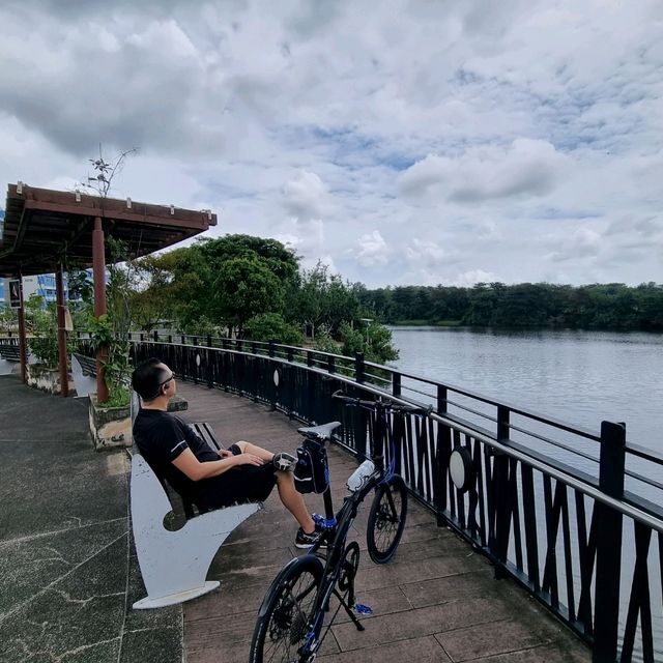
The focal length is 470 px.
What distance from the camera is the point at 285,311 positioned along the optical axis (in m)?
36.4

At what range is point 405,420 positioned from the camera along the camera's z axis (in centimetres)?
346

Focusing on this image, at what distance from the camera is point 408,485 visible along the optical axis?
357 centimetres

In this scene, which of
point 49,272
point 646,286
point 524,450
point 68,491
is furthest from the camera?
point 646,286

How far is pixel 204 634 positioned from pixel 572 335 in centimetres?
6275

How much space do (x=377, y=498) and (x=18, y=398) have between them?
8.29 metres

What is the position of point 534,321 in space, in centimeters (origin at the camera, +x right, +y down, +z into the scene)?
(2878, -140, 6681)

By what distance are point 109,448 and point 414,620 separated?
3898 mm

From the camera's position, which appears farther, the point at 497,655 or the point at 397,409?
the point at 397,409

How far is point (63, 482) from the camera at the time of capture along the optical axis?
4066mm

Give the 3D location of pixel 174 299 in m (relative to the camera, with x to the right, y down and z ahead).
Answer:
(-7.25, -1.46, 21.72)

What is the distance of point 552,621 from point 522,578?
237 millimetres

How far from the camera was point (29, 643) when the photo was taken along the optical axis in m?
2.08

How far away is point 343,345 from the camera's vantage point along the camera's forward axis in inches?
1302

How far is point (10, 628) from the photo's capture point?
219 cm

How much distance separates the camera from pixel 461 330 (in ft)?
228

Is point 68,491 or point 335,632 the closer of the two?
point 335,632

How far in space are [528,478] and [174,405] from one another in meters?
5.46

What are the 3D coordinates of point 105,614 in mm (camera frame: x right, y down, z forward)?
(-1090, 1364, 2264)

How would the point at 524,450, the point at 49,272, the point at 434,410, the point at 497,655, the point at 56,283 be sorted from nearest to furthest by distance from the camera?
the point at 497,655
the point at 524,450
the point at 434,410
the point at 56,283
the point at 49,272

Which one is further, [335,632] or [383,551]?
[383,551]

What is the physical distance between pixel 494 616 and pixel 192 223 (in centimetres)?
512

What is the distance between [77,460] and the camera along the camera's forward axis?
4660 millimetres
